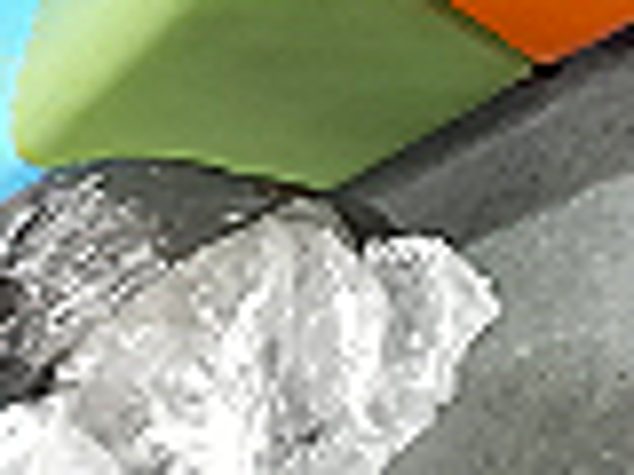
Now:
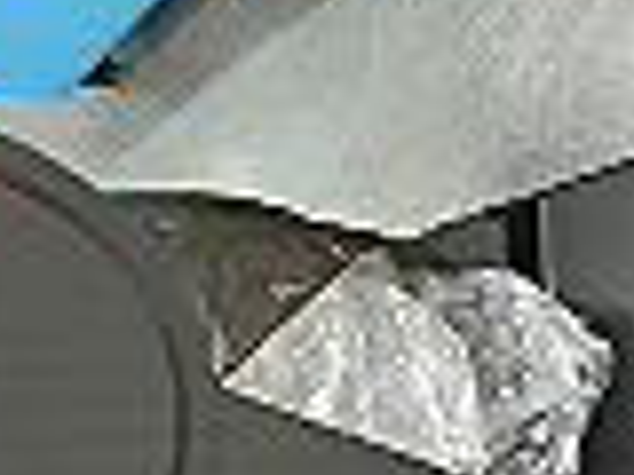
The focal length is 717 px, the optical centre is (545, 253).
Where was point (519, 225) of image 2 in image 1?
out of view
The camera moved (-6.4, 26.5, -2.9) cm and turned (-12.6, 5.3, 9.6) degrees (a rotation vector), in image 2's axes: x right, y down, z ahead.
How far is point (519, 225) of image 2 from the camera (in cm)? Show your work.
Match in image 1: out of view, so can't triangulate
Depth: about 60.0 cm
